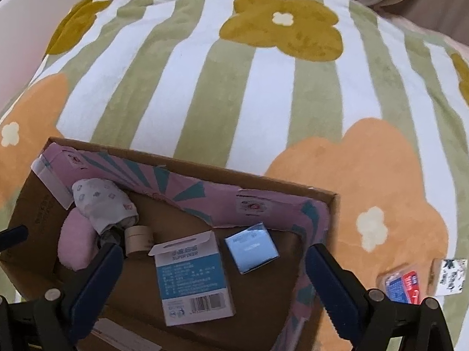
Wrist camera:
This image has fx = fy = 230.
Does the small blue box measure less than 7cm from side to side?
=> yes
What's the distance from my viewpoint to the blue-and-white carton in centimetres?
=> 19.1cm
quick check: the small blue box or the green-and-white striped blanket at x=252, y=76 closer to cam?
=> the small blue box
